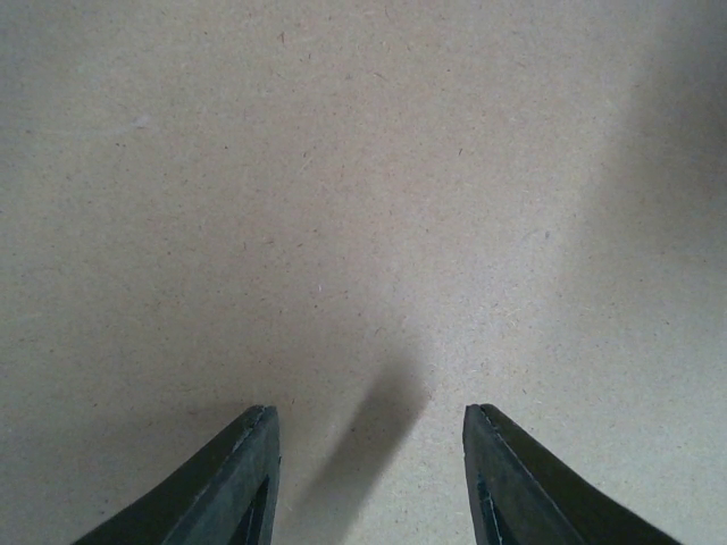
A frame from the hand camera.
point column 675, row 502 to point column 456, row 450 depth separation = 0.022 m.
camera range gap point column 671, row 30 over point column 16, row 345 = 0.047 m.
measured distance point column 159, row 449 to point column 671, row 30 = 0.191 m.
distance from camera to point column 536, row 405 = 0.131 m.
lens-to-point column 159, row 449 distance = 0.102 m.
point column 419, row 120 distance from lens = 0.118 m.
